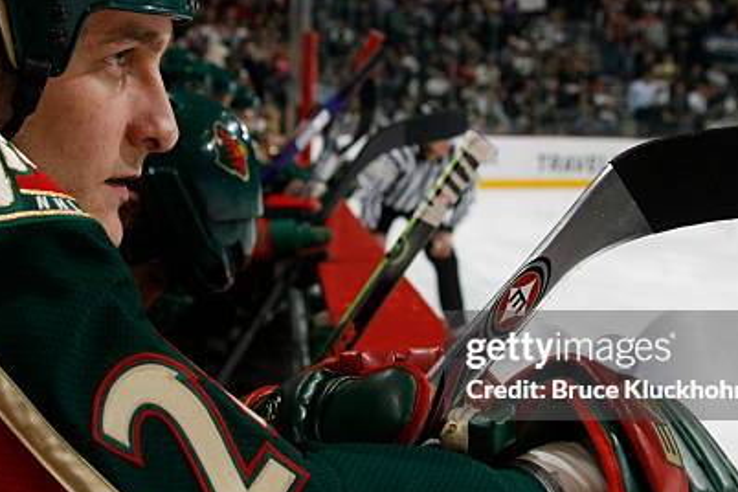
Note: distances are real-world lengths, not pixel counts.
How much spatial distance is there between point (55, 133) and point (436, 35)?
10204 mm

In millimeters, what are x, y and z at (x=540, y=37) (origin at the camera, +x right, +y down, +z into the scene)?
(1795, -2180, 11145)

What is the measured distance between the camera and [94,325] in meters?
0.48

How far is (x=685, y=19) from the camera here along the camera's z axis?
43.9 feet

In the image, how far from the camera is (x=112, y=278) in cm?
50

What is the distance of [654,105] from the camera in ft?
33.2

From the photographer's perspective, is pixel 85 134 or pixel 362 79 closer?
pixel 85 134

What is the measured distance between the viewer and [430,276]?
459 centimetres

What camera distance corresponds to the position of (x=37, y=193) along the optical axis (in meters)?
0.51

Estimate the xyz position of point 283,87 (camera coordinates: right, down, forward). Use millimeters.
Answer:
(-548, -1018, 6792)

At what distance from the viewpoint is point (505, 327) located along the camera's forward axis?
33.9 inches

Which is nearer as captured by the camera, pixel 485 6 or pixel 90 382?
pixel 90 382

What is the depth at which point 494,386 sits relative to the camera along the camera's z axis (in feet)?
2.65

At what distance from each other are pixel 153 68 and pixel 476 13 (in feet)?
36.8

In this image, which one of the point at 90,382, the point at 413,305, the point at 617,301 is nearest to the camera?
the point at 90,382

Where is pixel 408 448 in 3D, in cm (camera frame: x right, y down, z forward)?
(2, 12, 64)

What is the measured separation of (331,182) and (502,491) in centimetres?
309

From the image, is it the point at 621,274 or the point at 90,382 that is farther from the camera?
the point at 621,274

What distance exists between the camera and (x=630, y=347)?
789 mm

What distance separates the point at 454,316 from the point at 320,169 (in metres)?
3.16

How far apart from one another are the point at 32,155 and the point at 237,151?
106 centimetres

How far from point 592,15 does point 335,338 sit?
1267 centimetres

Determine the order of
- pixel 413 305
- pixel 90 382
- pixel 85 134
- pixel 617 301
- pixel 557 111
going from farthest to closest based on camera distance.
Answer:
pixel 557 111 > pixel 413 305 > pixel 617 301 > pixel 85 134 > pixel 90 382
